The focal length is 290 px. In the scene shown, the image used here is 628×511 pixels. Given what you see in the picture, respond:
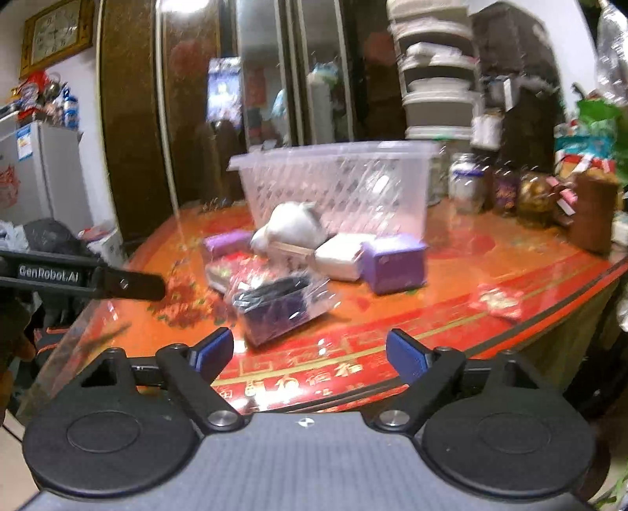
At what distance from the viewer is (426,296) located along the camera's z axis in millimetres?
251

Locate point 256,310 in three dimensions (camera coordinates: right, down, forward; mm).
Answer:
(-37, 35, 200)

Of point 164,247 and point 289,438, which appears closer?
point 289,438

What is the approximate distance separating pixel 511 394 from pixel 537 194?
473 mm

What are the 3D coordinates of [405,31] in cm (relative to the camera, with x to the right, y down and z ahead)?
(25.9, -61.9, 57.8)

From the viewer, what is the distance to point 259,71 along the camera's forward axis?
1154 millimetres

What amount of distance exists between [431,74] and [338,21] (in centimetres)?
92.4

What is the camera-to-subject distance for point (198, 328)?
240 mm

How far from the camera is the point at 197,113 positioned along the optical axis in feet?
3.743

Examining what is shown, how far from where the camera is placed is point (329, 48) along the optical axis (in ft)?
3.914

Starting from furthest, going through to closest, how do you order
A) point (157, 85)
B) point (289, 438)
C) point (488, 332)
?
1. point (157, 85)
2. point (488, 332)
3. point (289, 438)

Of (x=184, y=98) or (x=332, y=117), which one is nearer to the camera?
(x=184, y=98)

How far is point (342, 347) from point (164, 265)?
313 mm

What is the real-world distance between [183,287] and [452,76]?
0.776 m

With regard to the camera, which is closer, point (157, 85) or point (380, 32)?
point (157, 85)

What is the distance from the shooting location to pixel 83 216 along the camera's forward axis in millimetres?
1377

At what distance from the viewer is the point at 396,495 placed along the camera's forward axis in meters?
0.034

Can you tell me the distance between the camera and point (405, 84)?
2.286 feet

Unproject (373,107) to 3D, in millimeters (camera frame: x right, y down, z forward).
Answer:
(334, -799, 1357)

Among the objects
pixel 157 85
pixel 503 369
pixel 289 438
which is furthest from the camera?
pixel 157 85

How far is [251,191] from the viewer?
1.309 ft

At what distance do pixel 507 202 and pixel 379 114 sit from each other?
1152 millimetres

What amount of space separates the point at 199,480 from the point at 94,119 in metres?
2.117
